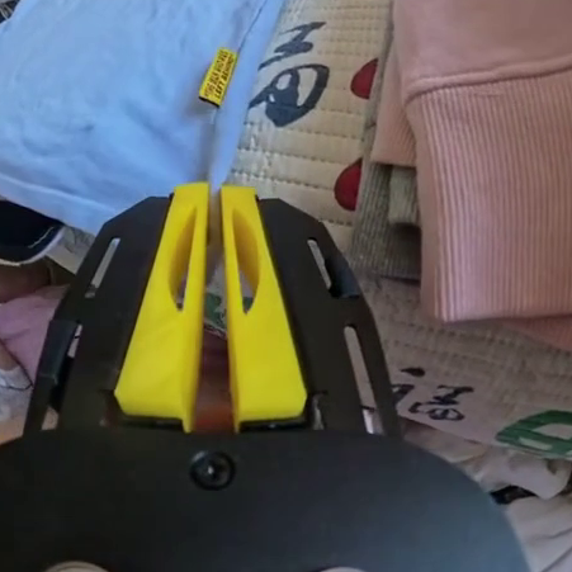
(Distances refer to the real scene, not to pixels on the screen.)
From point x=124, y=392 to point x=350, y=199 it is 17 centimetres.
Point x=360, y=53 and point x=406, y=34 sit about 8 centimetres from each other.
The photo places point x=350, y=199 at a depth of 21 centimetres.
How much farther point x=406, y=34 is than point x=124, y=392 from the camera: 9 centimetres.
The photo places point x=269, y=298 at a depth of 8 centimetres.
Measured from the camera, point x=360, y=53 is 22 centimetres away.
